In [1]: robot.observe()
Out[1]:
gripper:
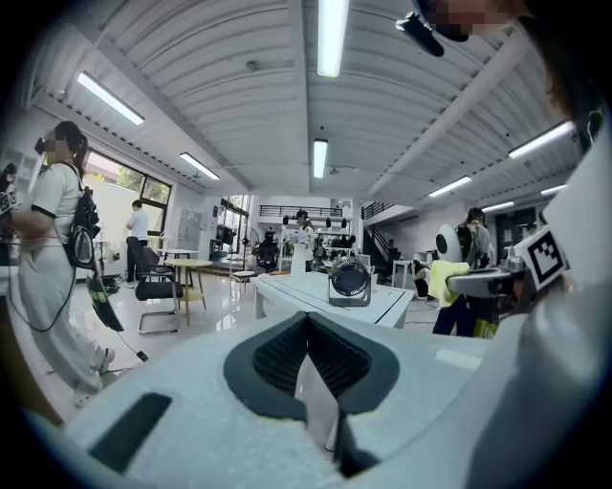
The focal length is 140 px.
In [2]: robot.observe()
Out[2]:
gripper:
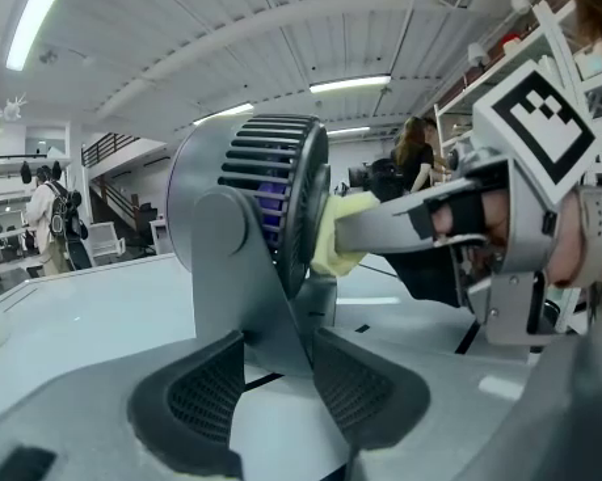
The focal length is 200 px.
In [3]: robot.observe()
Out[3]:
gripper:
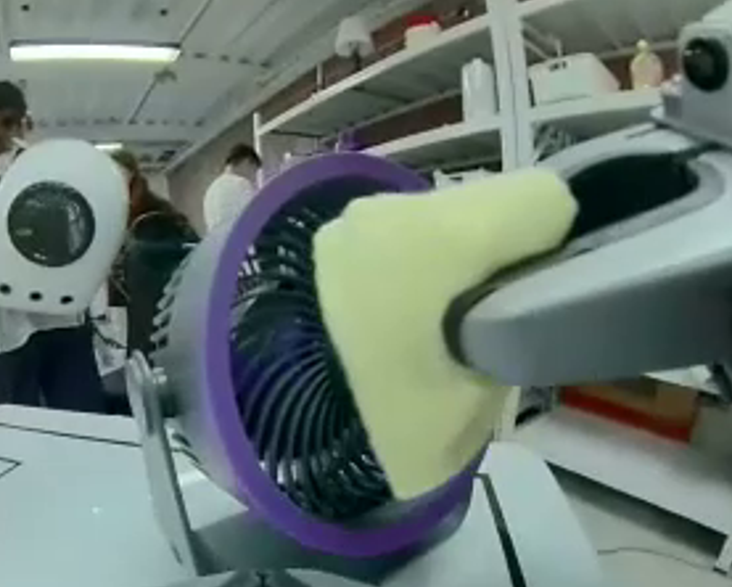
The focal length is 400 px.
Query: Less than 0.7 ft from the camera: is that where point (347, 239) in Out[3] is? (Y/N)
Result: Y
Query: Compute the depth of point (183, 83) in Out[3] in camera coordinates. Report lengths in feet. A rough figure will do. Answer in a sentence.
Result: Point (183, 83) in Out[3] sits 13 ft from the camera.
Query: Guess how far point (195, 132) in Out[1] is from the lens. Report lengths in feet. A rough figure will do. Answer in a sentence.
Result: The camera is separated from point (195, 132) in Out[1] by 6 ft.
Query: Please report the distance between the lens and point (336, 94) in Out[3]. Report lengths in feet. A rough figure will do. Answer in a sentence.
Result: The distance between the lens and point (336, 94) in Out[3] is 8 ft.
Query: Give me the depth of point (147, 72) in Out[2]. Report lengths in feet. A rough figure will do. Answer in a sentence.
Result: In camera coordinates, point (147, 72) in Out[2] has a depth of 5 ft.
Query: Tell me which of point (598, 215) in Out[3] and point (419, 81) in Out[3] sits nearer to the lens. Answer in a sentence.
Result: Comparing point (598, 215) in Out[3] and point (419, 81) in Out[3], the smaller distance from the camera belongs to point (598, 215) in Out[3].
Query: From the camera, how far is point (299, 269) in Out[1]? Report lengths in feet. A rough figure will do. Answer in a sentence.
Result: From where the picture was taken, point (299, 269) in Out[1] is about 3 ft away.
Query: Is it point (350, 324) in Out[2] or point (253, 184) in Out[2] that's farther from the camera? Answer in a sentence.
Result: Measured from the camera, the farther of point (350, 324) in Out[2] and point (253, 184) in Out[2] is point (350, 324) in Out[2].
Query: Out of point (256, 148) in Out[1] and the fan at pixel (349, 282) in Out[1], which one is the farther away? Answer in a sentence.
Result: For point (256, 148) in Out[1] versus the fan at pixel (349, 282) in Out[1], the deeper object is point (256, 148) in Out[1].
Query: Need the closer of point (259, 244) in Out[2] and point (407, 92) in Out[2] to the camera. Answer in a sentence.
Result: Out of point (259, 244) in Out[2] and point (407, 92) in Out[2], closest to the camera is point (259, 244) in Out[2].
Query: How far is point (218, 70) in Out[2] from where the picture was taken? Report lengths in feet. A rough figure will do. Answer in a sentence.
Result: Point (218, 70) in Out[2] is at a depth of 7 ft.
